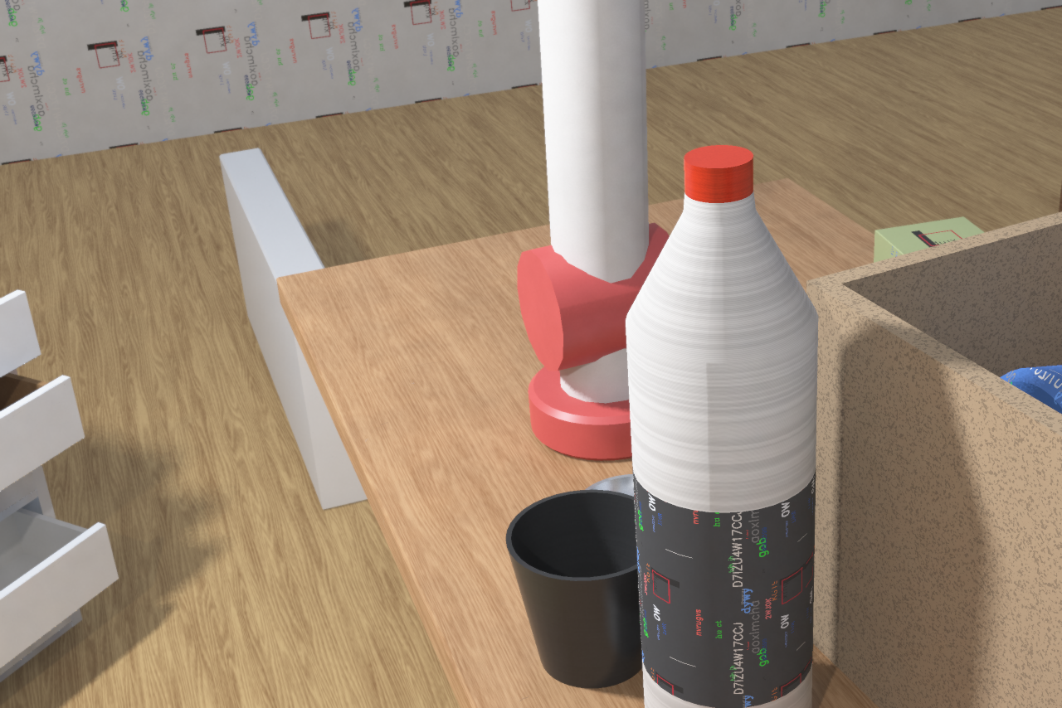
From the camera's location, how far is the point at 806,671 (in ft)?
2.41

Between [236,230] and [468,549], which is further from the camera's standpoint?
[236,230]

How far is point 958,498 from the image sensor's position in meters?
0.66

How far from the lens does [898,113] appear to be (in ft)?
11.43

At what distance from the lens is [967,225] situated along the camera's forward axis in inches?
44.76

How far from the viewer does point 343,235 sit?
3049 mm

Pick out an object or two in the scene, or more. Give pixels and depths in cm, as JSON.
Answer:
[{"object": "bottle", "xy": [723, 453], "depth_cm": 65.4}]

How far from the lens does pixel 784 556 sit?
27.05 inches

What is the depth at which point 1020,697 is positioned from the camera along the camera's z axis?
65.2cm

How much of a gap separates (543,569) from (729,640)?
0.515 feet

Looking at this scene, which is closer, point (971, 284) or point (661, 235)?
point (971, 284)

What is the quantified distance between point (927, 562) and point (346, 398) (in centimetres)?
54.6

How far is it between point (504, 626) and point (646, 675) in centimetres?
12.9

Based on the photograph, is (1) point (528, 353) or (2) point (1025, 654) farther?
(1) point (528, 353)

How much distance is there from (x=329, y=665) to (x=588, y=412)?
0.90m

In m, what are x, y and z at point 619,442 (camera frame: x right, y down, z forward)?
(0.061, 0.061, 1.003)

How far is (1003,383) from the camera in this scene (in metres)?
0.62

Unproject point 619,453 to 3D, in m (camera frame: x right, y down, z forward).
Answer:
(0.061, 0.068, 1.006)
